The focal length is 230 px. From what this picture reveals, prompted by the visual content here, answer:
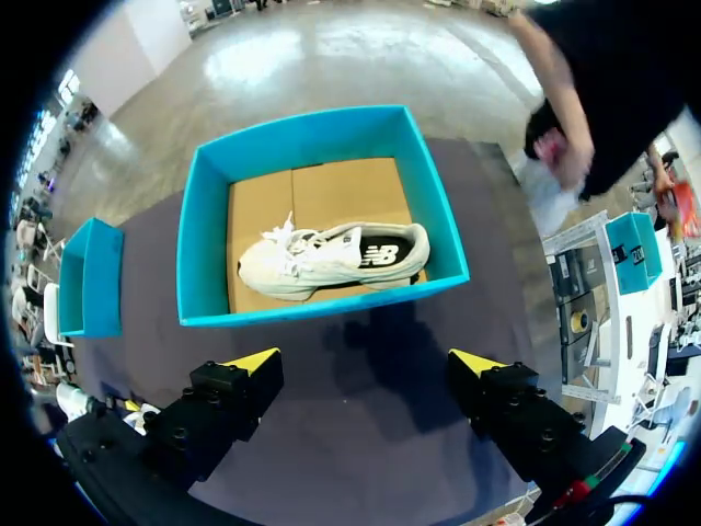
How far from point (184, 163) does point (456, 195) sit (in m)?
2.056

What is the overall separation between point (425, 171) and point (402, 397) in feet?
1.182

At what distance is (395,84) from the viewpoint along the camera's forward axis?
5.136ft

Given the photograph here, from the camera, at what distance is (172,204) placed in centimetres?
40.3

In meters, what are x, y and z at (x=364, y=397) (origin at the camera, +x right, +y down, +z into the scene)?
(-0.003, 0.214, 0.345)

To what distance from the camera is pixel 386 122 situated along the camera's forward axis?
0.337 m

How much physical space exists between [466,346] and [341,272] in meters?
0.265

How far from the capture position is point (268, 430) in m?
0.319

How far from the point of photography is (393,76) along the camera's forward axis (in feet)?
5.249

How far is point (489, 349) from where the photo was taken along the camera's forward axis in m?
0.370

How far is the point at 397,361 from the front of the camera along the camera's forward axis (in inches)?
14.17

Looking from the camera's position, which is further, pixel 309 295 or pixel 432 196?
pixel 309 295

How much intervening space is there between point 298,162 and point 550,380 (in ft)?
2.390

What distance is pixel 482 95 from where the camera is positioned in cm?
162.4

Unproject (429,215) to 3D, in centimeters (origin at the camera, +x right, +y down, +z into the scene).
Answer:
(9.3, -7.9, 32.2)

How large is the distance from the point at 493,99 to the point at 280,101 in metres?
2.077

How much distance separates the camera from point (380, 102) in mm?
1497

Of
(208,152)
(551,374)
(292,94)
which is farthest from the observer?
(292,94)

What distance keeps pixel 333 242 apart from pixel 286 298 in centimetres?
13.5

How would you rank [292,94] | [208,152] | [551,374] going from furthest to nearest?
[292,94]
[551,374]
[208,152]

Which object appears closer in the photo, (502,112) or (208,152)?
(208,152)

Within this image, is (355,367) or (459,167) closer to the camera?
(355,367)

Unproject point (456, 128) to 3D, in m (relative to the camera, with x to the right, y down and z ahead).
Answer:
(0.710, -1.107, 1.472)
